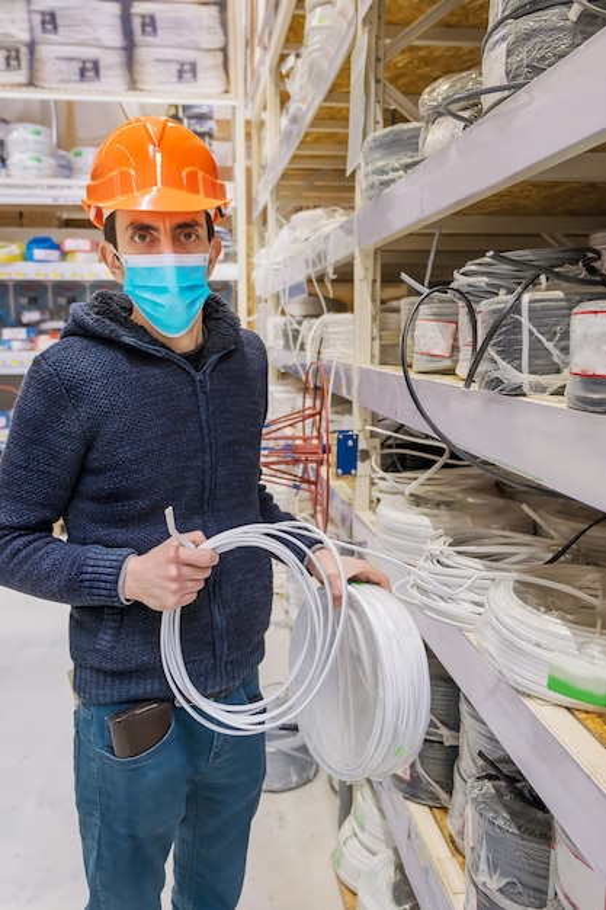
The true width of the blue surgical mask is 0.15 m.
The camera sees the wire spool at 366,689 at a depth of 1.85 m.
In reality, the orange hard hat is 0.21 m wide.
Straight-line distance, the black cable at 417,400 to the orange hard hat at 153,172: 0.57 m.
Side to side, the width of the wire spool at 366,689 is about 0.32 m.
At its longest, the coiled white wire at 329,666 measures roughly 0.56 m.
